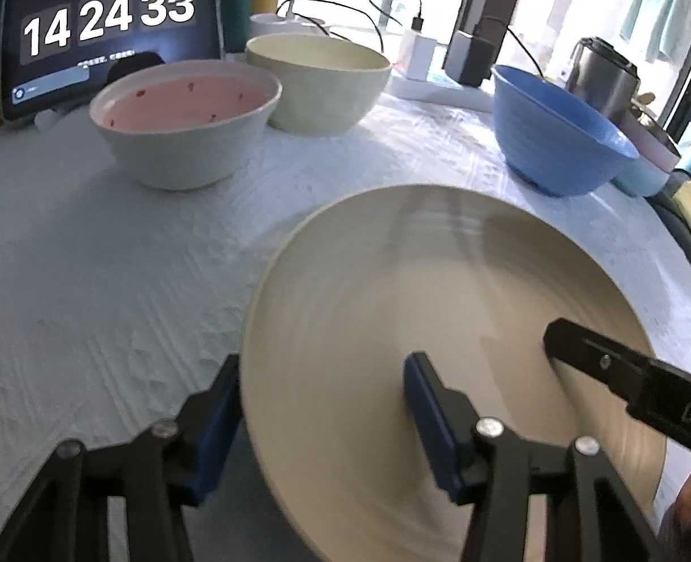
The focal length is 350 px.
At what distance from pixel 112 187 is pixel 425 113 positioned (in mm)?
310

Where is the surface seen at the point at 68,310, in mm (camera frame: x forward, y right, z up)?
(127, -133, -15)

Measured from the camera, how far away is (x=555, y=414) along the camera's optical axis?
0.132 metres

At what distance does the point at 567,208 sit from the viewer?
0.918 ft

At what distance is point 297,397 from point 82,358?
0.098m

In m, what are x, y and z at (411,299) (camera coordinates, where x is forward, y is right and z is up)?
(0.157, 0.030, -0.008)

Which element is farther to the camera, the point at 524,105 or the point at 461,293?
the point at 524,105

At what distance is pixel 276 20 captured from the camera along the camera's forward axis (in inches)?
11.70

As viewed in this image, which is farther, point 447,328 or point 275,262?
point 447,328

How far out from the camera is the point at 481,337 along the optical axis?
6.04 inches

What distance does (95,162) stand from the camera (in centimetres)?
19.6

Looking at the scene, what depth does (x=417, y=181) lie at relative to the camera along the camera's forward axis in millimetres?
248

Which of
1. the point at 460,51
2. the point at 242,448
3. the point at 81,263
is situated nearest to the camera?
the point at 242,448

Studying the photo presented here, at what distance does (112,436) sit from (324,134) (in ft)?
0.820

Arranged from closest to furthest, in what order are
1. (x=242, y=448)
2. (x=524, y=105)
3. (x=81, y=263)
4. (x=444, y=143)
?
(x=242, y=448) < (x=81, y=263) < (x=524, y=105) < (x=444, y=143)

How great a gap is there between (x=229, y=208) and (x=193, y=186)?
0.026 m

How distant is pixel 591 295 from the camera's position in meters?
0.161

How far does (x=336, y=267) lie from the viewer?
147mm

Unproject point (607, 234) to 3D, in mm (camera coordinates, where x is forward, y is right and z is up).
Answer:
(271, 262, 44)

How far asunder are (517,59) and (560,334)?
7.599 ft

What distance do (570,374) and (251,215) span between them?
19.4 centimetres

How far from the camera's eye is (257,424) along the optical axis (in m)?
0.089

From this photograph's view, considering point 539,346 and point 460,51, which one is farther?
point 460,51
